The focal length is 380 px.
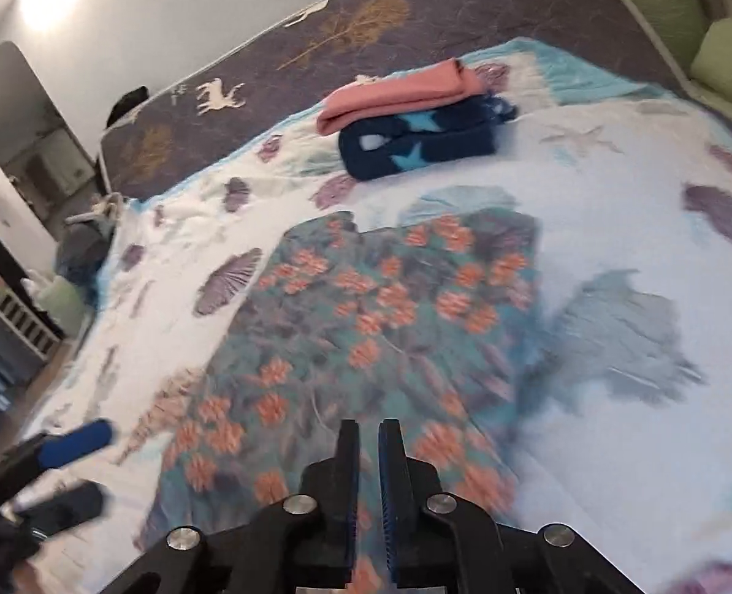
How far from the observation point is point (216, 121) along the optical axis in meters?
1.131

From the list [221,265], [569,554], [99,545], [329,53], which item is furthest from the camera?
[329,53]

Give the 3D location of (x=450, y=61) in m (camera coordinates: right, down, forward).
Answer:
(0.104, -0.300, 0.402)

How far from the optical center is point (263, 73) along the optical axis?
1.055 meters

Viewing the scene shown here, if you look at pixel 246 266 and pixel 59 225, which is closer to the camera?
pixel 246 266

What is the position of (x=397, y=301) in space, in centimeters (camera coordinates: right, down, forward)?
(1.9, 0.3, 22.8)

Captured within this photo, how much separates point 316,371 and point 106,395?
1.208 ft

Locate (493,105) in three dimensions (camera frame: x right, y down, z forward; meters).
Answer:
(0.149, -0.232, 0.394)

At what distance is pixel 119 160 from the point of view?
50.29 inches

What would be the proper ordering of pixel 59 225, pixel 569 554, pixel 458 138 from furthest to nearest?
pixel 59 225 > pixel 458 138 > pixel 569 554

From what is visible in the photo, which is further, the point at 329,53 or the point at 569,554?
the point at 329,53

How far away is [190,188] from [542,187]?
1.094m

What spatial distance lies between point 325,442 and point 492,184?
0.944 ft

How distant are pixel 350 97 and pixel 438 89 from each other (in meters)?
0.110

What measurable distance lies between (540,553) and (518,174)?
0.357m

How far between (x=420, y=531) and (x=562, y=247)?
23.4cm

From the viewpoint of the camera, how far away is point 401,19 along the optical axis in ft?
2.775

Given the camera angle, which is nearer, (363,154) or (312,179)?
(363,154)

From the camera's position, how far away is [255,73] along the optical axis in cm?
107.2

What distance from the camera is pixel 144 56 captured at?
3.813 ft

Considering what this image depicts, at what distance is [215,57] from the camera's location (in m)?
1.175

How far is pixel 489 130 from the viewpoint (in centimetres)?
38.9

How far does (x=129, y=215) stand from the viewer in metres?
1.178
